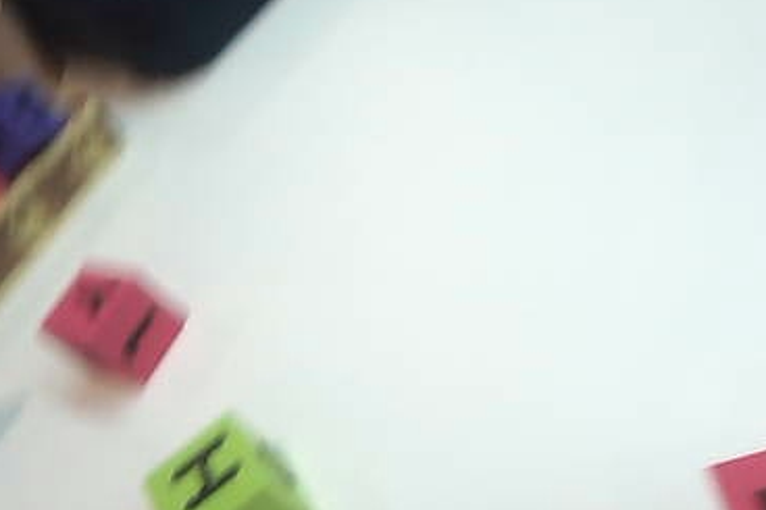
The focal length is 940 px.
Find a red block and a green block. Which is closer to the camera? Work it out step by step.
Red block: pixel (107, 317), depth ≈ 52.9 cm
Green block: pixel (223, 498), depth ≈ 40.6 cm
Compare the depths: 40.6 < 52.9
Closer to the camera: green block
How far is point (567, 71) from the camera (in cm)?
56.7
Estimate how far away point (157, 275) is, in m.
0.619
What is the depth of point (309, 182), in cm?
61.1
